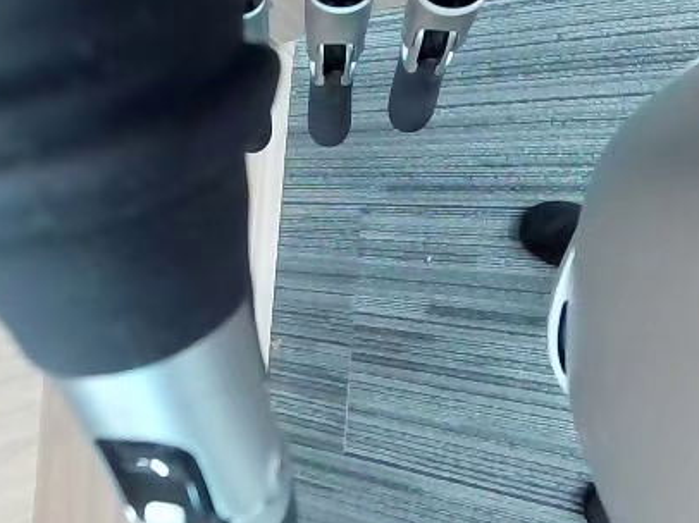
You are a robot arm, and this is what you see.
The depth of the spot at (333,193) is 68.1 cm.
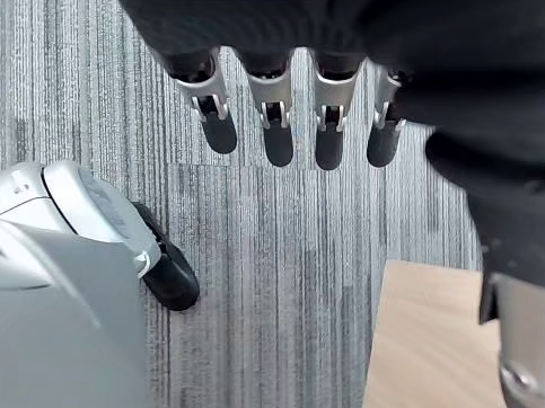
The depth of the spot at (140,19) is 7.1 cm.
